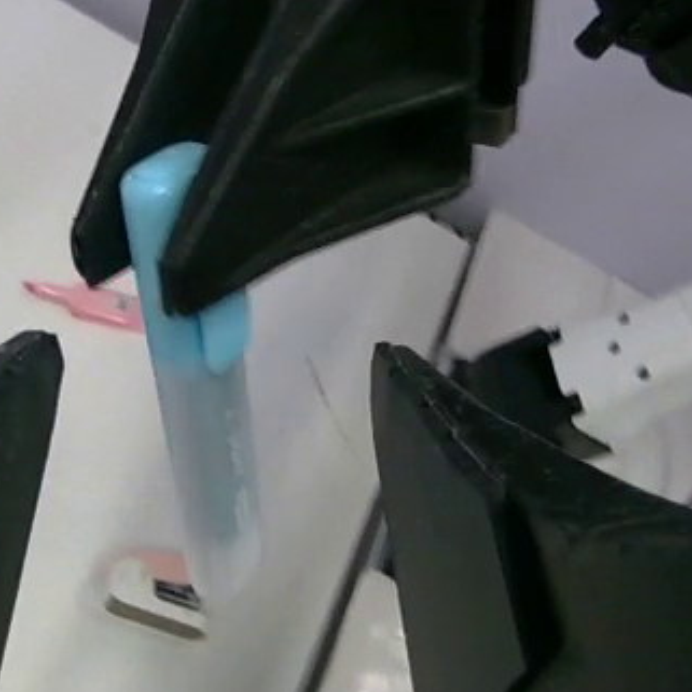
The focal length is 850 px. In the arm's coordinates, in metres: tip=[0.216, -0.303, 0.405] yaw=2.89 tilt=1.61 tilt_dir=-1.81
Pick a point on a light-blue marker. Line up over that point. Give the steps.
Light-blue marker: pixel (197, 352)
Going straight down, the gripper lands: below the image
Offset right in the image ≈ 0.002 m
Offset up in the image ≈ 0.013 m
Image right, in the arm's axes = (cos(yaw), sin(yaw)) = (cos(2.89), sin(2.89)) = (-0.969, 0.249)
Image up, in the arm's axes = (-sin(yaw), cos(yaw)) = (-0.249, -0.969)
Move = offset right · image right + offset up · image up = 0.002 · (-0.969, 0.249) + 0.013 · (-0.249, -0.969) = (-0.005, -0.012) m
Goal = tip + move = (0.216, -0.303) + (-0.005, -0.012) = (0.211, -0.315) m
Length of the move = √((-0.005)² + (-0.012)²) = 0.013 m
Lined up before the move (within 0.02 m)? 0.013 < 0.02, so yes
